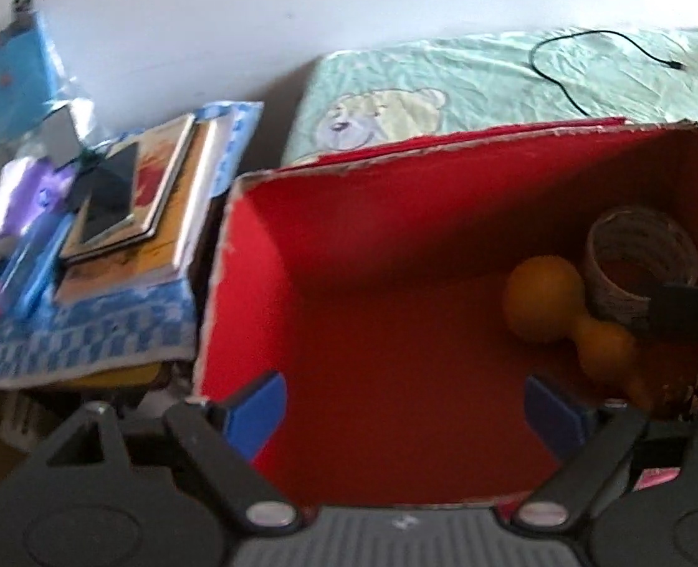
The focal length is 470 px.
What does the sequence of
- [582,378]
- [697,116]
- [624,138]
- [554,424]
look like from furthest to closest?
[697,116] > [582,378] > [624,138] > [554,424]

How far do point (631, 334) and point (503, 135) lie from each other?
145 mm

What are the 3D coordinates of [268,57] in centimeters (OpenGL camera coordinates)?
(-12.5, 32.4, -60.9)

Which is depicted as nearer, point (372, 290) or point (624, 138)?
point (624, 138)

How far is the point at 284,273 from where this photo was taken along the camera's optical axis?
1.045ft

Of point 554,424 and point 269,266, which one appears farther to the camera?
point 269,266

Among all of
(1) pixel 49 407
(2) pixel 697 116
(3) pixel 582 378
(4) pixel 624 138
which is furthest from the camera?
(1) pixel 49 407

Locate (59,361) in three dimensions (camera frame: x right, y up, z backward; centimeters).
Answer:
(-30.4, -8.2, -41.0)

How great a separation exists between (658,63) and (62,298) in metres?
0.773

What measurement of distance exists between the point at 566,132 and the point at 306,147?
1.013ft

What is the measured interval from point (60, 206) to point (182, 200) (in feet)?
0.876

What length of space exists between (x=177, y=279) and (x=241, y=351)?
0.700 feet

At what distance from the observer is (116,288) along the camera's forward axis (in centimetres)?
43.0

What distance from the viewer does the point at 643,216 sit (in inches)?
10.39

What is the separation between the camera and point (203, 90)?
2.150 feet

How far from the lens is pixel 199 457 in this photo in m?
0.073

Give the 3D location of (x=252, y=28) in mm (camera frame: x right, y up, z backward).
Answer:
(-146, 353, -574)

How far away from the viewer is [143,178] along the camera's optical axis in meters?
0.491

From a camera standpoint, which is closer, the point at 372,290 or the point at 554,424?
the point at 554,424

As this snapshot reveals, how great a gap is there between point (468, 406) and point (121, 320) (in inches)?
12.93

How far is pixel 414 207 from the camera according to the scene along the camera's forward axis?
0.905 ft

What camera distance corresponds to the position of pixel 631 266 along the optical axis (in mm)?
297

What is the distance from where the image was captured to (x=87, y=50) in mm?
584
